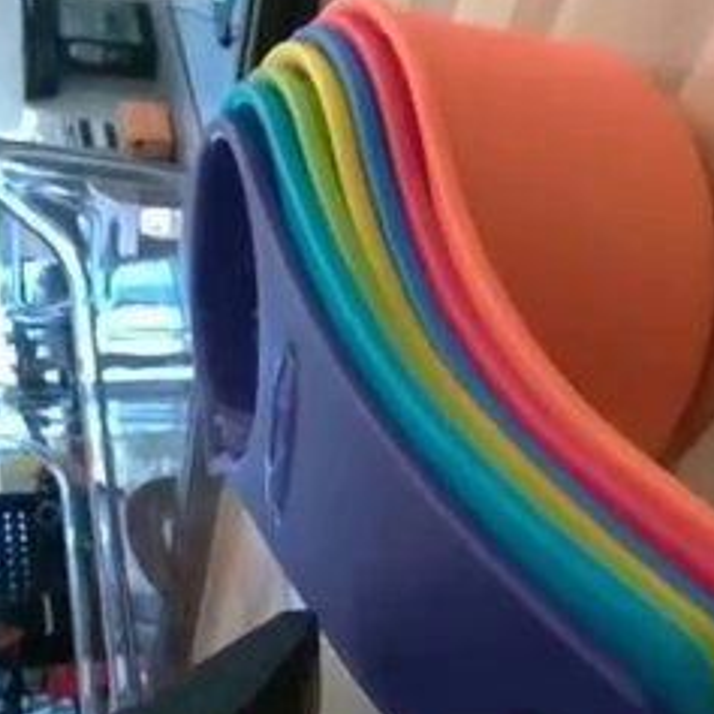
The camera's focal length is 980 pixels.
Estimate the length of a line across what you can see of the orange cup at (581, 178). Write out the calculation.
True size ≈ 5.8 cm
Edges: (524, 34), (680, 423)
Apparent size = sqrt((680 - 524)^2 + (423 - 34)^2) = 419 px
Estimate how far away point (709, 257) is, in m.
0.137
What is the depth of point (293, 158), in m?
0.107
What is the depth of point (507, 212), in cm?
11.5
